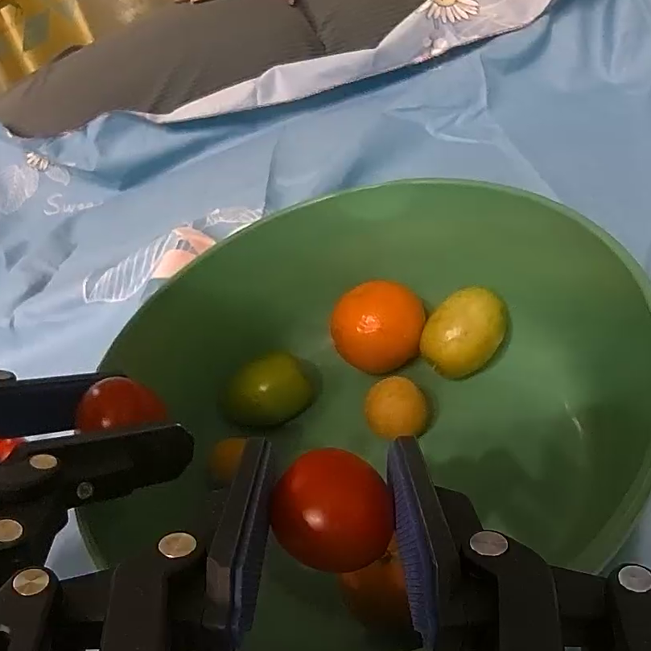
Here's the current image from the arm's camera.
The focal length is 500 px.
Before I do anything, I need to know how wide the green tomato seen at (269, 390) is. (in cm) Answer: 4.3
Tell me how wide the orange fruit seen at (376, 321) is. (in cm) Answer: 4.3
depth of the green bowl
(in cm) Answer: 17.7
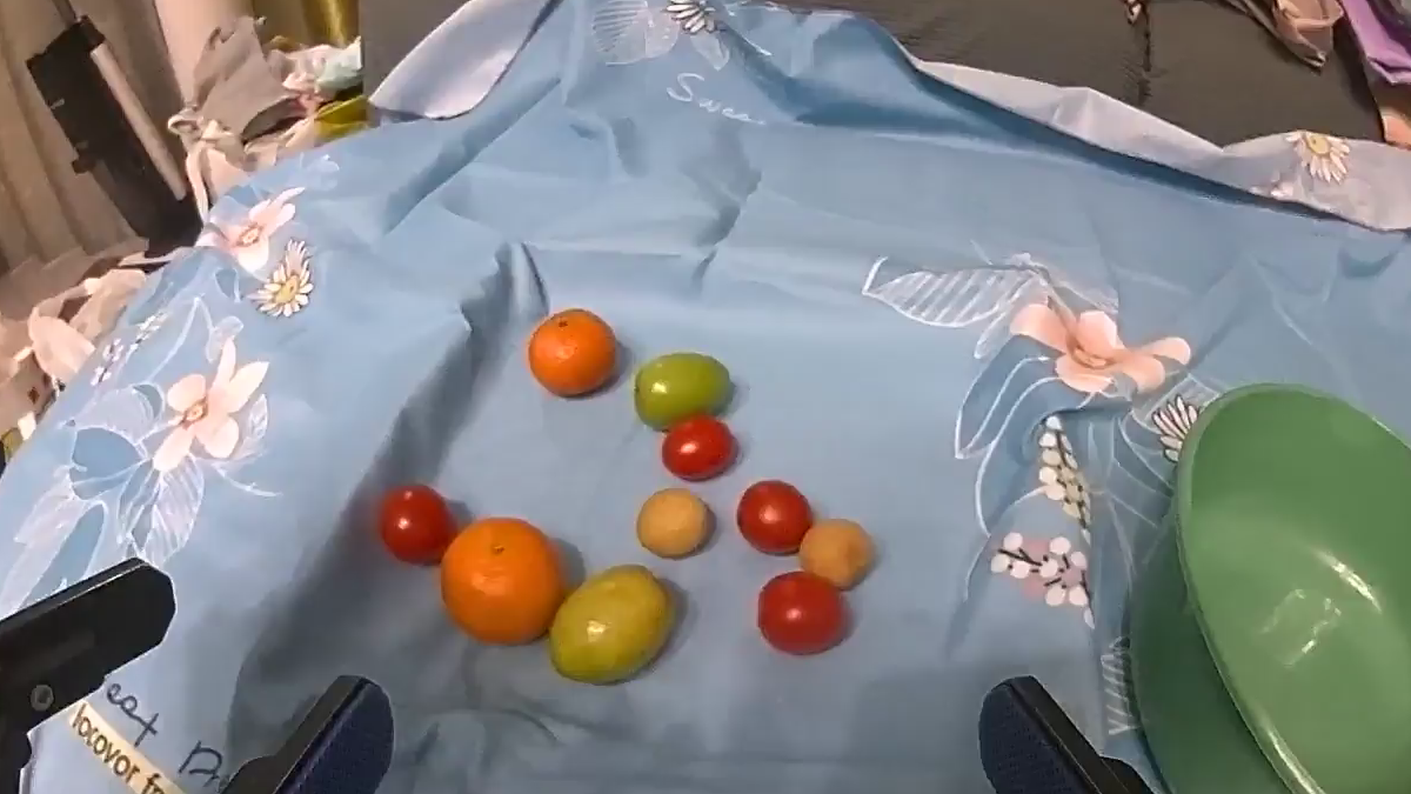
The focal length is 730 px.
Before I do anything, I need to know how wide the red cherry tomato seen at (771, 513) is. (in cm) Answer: 2.7
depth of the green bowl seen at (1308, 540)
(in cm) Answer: 23.9
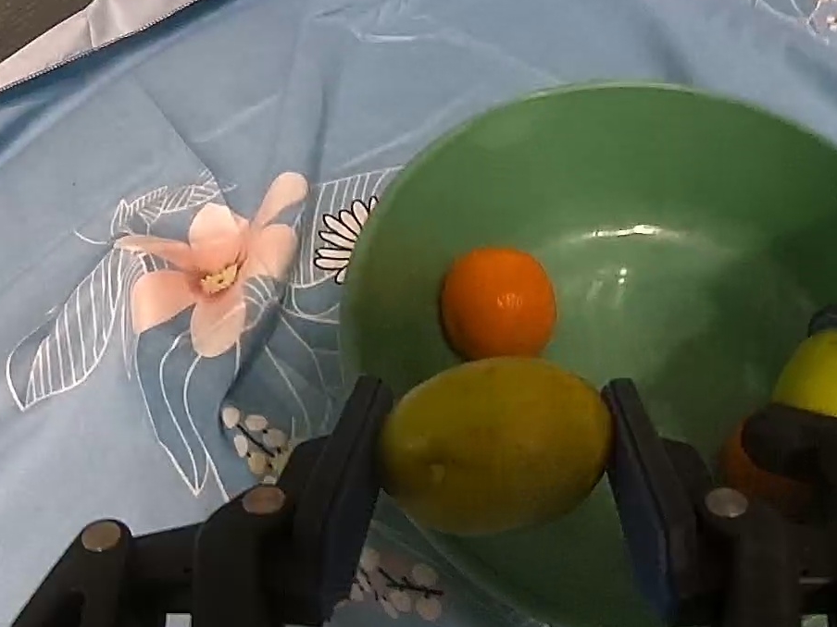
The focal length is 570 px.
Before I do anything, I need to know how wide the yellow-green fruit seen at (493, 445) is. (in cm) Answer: 4.2
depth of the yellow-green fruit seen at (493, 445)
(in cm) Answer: 9.3
